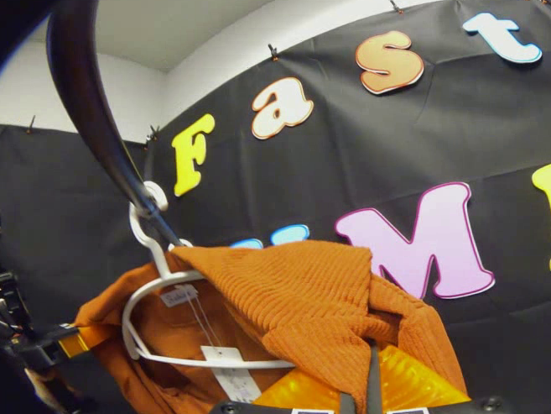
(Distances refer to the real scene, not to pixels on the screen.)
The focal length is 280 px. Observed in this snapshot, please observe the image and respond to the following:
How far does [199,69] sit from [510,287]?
232.3cm

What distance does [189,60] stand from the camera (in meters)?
1.95

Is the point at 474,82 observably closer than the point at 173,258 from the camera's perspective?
No

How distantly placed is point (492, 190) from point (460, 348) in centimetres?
44.1

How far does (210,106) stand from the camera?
3.419ft

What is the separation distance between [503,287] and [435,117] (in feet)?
1.63

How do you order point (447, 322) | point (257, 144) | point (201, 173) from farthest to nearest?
point (201, 173) → point (257, 144) → point (447, 322)

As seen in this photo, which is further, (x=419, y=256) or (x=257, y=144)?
(x=257, y=144)

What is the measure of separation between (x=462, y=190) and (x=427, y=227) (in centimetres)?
12.7

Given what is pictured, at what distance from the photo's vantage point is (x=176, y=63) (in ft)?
6.78

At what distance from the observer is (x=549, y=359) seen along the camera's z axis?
0.27 meters

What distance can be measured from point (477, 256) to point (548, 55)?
72.3cm

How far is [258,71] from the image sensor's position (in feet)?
3.06

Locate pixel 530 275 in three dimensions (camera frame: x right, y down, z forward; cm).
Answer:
(53.3, 17.3, 35.8)

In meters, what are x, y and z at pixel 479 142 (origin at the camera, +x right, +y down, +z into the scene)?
(0.456, -0.183, 0.468)

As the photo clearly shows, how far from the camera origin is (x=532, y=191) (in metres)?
0.38

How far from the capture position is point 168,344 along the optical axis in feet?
0.78

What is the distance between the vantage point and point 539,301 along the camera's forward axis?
331 millimetres

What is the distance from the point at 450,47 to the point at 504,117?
30.6 cm

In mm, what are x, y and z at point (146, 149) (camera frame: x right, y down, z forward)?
(-730, -347, 1306)

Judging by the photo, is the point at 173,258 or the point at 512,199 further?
the point at 512,199

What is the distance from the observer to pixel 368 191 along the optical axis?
0.62 m

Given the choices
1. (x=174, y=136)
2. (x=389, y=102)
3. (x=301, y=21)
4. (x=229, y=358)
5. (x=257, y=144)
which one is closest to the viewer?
(x=229, y=358)
